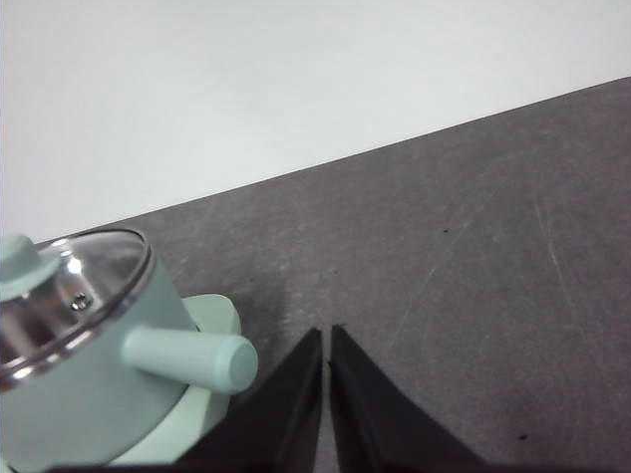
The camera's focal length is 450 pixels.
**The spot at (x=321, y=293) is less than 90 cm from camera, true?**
Yes.

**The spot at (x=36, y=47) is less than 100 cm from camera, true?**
Yes.

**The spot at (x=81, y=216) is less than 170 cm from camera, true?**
Yes.

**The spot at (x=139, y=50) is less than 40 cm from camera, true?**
No.

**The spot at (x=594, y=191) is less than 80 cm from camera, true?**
Yes.

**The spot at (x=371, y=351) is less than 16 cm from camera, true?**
No.

